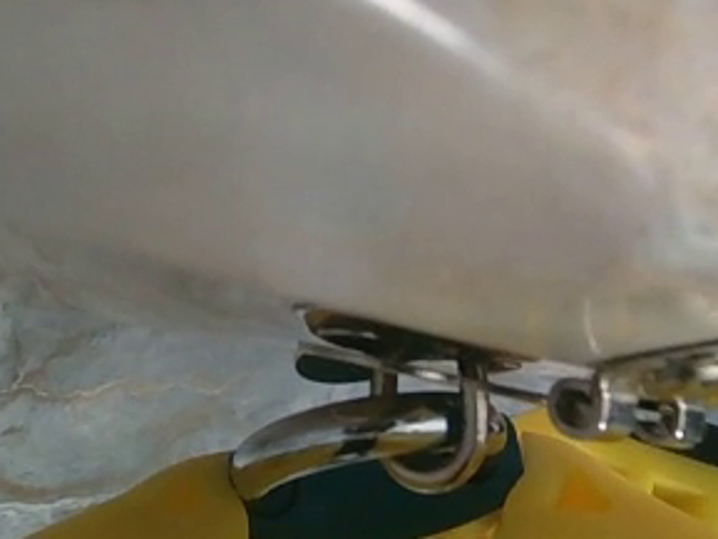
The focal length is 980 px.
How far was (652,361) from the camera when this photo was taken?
0.261 ft

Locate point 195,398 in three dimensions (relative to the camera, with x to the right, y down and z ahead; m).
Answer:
(-0.034, 0.026, 0.204)

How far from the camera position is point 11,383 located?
0.163m

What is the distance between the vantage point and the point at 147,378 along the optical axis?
191 millimetres

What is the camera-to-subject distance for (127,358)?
7.31 inches

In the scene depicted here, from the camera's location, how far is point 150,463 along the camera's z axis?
0.195m

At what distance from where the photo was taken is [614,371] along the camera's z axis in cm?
8.1

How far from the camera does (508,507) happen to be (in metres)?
0.082

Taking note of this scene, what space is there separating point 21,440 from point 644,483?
101 millimetres

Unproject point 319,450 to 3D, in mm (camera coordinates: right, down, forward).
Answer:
(-3, 15, 87)

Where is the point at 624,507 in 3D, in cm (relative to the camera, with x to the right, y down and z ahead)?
(2.1, 1.9, 8.1)

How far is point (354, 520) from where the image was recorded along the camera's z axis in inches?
3.58

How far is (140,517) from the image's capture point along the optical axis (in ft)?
0.262
